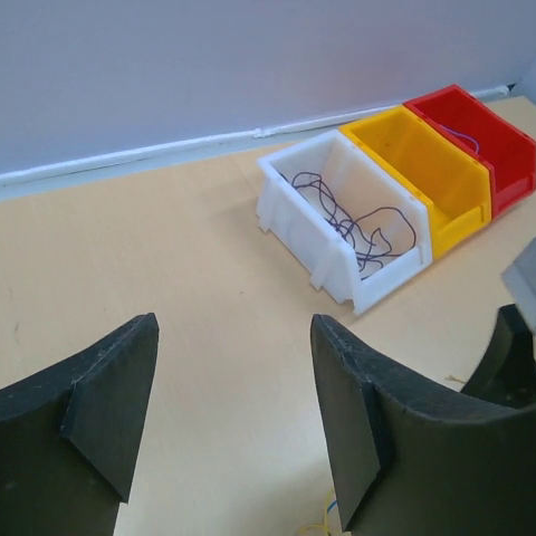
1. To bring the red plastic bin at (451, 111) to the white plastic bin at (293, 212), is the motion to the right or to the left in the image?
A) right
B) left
B
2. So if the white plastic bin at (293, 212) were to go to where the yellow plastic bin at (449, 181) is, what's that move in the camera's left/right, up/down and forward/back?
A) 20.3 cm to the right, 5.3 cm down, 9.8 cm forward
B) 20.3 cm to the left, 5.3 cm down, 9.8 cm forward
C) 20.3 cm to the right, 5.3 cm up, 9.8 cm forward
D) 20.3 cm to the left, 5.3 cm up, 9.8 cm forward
C
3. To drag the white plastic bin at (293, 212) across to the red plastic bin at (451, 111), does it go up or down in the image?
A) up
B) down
A
